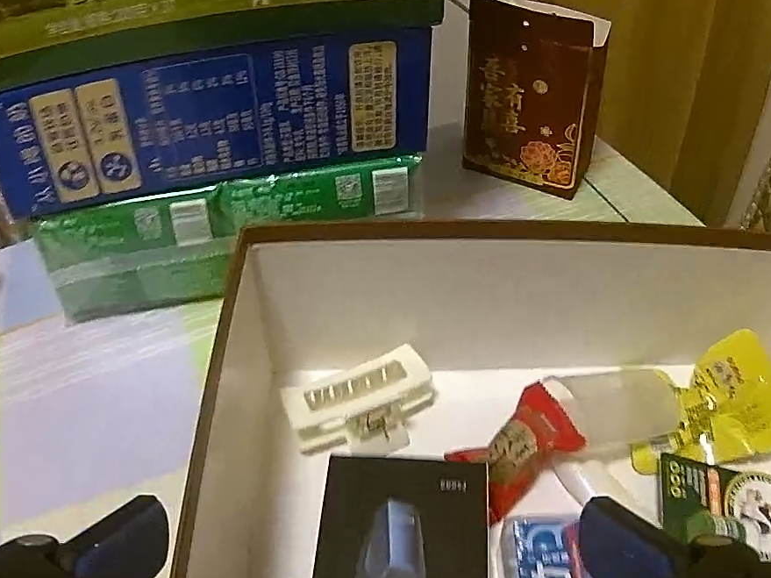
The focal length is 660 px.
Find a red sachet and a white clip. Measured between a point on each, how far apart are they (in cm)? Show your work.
Red sachet: at (540, 429), depth: about 35.1 cm
White clip: at (365, 405), depth: about 37.4 cm
Offset in the image plane: about 9.7 cm
Depth offset = 37.4 - 35.1 = 2.3 cm
Straight-line distance = sqrt(offset in the image plane^2 + depth offset^2) = sqrt(9.7^2 + 2.3^2) = 10.0 cm
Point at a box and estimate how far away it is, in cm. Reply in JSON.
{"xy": [169, 124], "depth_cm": 37.5}
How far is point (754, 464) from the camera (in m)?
0.366
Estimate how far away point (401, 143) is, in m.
0.418
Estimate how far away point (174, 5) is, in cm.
31.9
